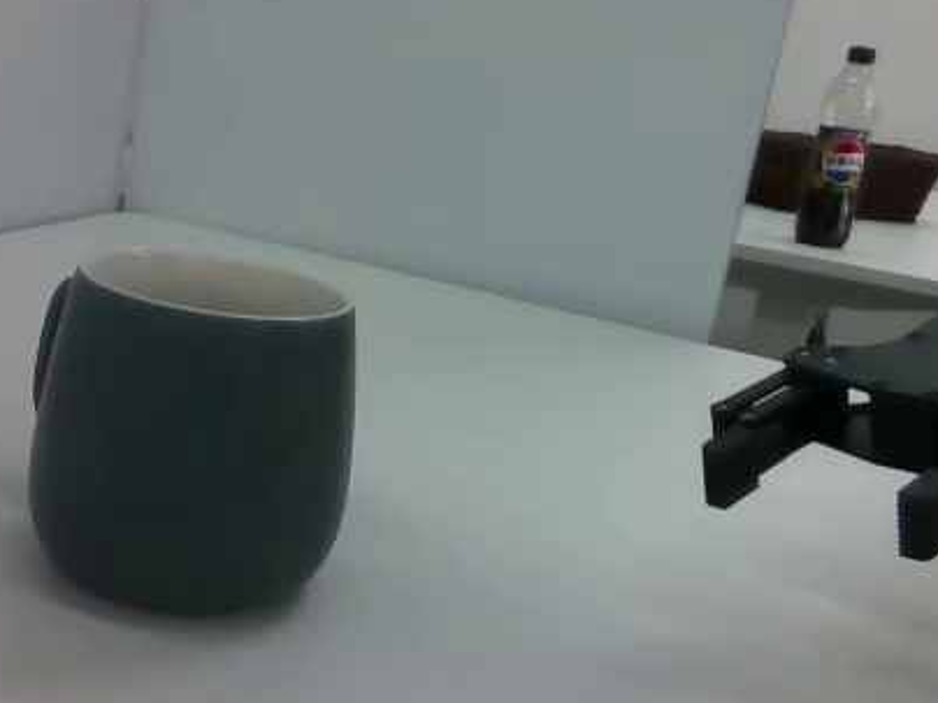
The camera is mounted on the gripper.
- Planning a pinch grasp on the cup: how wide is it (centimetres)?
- Approx. 9.1 centimetres.
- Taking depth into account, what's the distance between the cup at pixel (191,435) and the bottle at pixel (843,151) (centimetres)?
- Approx. 146.6 centimetres.
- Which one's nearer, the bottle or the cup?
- The cup.
